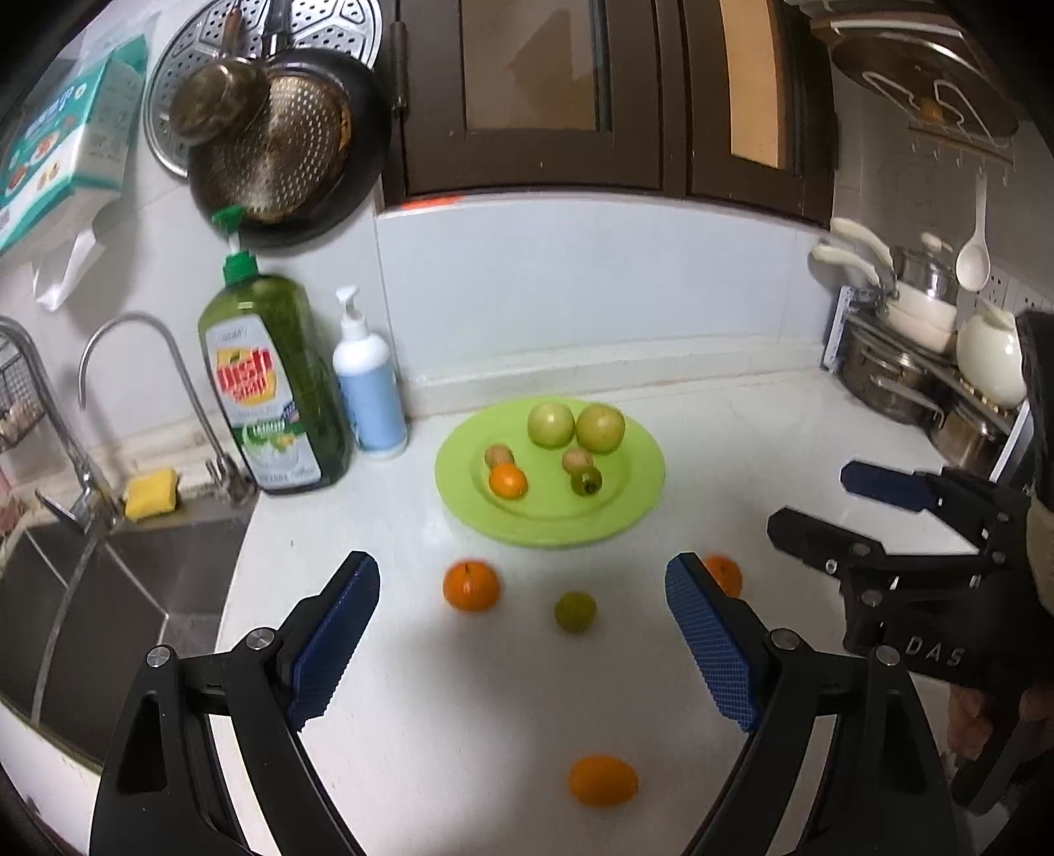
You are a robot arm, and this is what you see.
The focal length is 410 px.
Input: where is the green apple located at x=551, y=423 relative to the camera? answer as x, y, z in cm, using x forward, y left, z up.
Output: (40.8, -2.9, 2.3)
